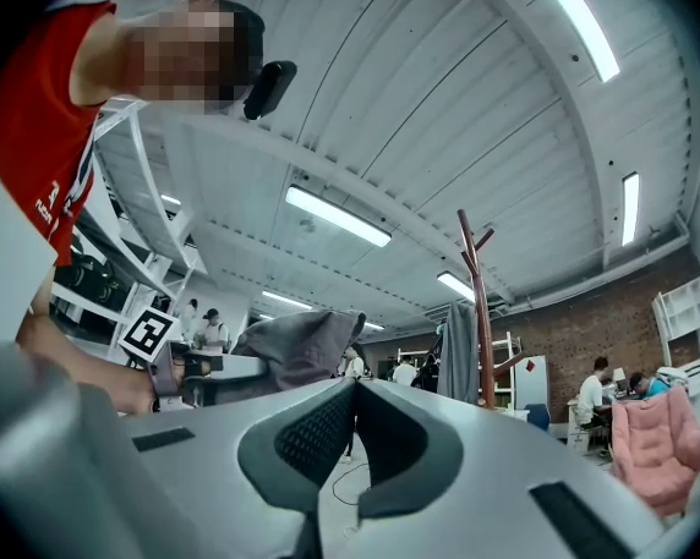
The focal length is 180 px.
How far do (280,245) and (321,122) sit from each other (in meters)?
2.170

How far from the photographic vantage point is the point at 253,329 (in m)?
0.240

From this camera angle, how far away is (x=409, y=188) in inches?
71.77

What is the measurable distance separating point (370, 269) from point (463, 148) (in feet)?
7.763

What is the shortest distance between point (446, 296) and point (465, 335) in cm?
369.4

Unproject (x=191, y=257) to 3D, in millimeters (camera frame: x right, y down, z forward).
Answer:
(-3966, -564, 3833)

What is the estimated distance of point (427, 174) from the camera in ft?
5.334

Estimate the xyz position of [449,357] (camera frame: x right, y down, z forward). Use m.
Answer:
(0.283, 0.223, 0.460)

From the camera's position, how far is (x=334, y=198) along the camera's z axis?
2.121 m

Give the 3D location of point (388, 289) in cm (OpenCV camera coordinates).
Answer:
(82.8, 21.1, 389.7)

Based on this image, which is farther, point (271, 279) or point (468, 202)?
point (271, 279)

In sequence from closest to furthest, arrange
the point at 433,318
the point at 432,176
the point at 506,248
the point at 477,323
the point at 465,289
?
the point at 477,323 → the point at 432,176 → the point at 506,248 → the point at 465,289 → the point at 433,318

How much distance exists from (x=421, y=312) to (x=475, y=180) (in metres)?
3.448

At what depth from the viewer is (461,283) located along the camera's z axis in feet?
8.148

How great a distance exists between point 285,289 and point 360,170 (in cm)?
367.9

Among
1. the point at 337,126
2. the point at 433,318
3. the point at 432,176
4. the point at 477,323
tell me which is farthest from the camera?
the point at 433,318

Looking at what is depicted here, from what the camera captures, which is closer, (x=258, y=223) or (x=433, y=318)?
(x=258, y=223)

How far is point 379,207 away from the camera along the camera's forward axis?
1912 millimetres

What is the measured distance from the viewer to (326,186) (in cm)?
172.7

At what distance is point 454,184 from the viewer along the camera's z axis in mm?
1627

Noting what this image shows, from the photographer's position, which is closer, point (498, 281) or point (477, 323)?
point (477, 323)

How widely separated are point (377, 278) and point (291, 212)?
6.475ft

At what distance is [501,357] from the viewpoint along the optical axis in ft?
9.268
